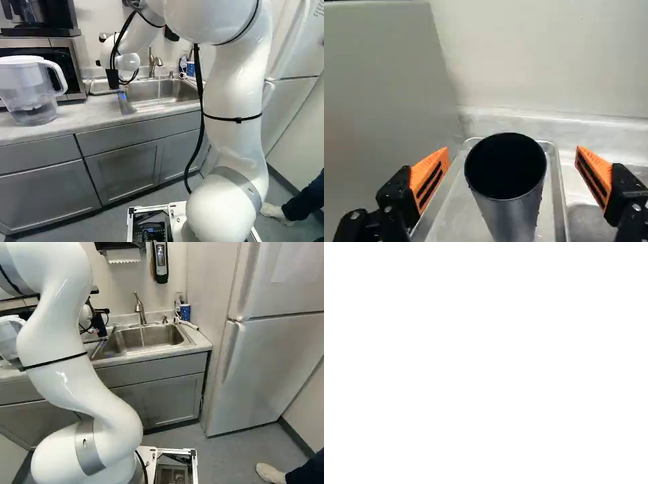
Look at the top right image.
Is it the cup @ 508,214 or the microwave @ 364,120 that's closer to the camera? the cup
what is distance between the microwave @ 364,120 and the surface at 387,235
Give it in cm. 13.4 cm
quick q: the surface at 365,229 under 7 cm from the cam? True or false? false
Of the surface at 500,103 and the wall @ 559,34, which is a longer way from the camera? the surface at 500,103
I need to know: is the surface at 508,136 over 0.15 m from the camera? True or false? true
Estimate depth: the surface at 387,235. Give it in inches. 3.9 in
